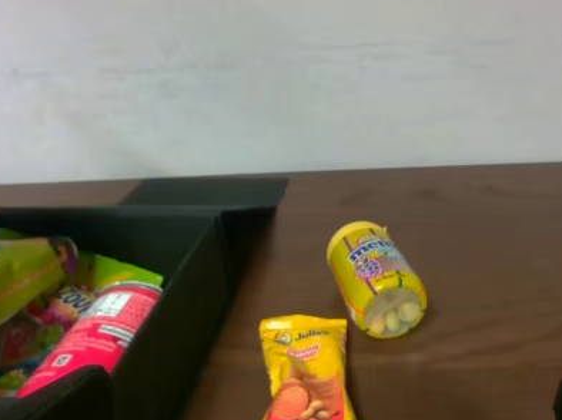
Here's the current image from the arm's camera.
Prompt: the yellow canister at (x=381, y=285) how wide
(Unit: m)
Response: My estimate is 0.053m.

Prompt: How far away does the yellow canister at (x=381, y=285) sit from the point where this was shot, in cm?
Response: Looks like 31.2cm.

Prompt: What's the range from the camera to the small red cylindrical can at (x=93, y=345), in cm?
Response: It's 25.5cm away.

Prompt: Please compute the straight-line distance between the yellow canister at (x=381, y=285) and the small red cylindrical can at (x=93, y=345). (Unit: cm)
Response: approx 17.7cm

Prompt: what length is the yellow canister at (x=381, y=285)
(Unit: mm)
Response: Looks like 95mm.

